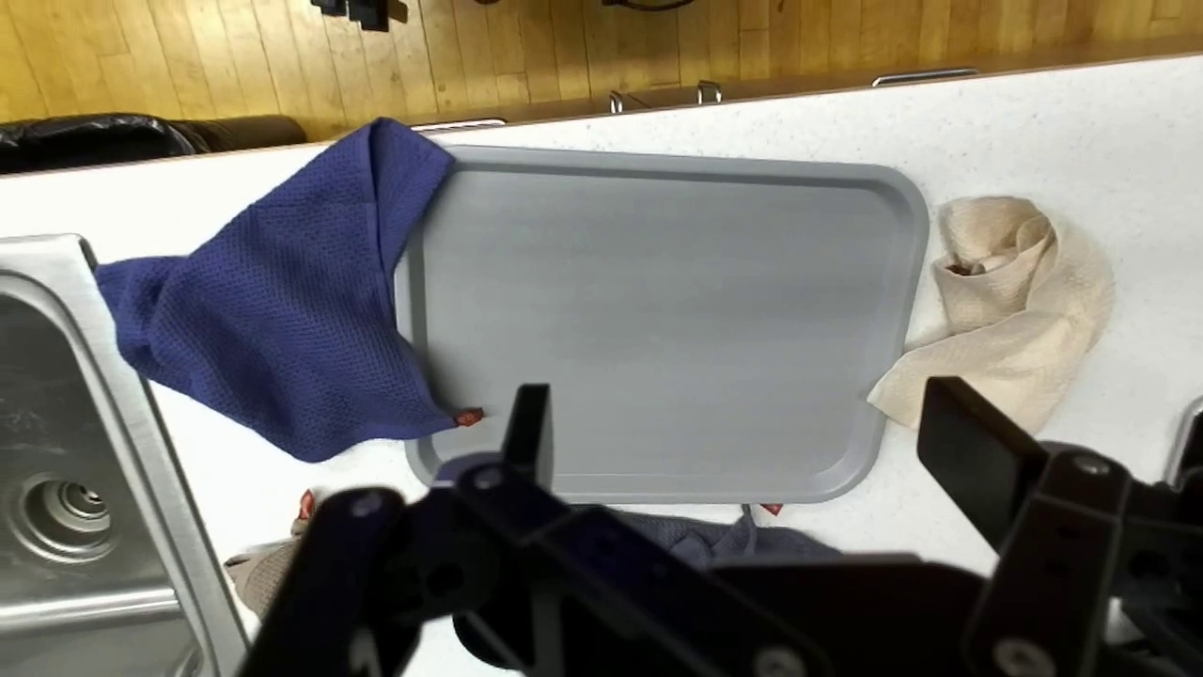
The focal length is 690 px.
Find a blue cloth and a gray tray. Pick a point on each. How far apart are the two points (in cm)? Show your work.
Blue cloth: at (257, 321), depth ~ 51.2 cm
Gray tray: at (674, 285), depth ~ 55.5 cm
Gap across the image ~ 31.7 cm
Depth gap = 55.5 - 51.2 = 4.3 cm
Straight-line distance = sqrt(gap across the image**2 + depth gap**2) = sqrt(31.7**2 + 4.3**2) = 32.0 cm
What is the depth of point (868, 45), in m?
1.329
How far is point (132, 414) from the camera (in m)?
0.565
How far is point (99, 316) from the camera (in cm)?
53.2
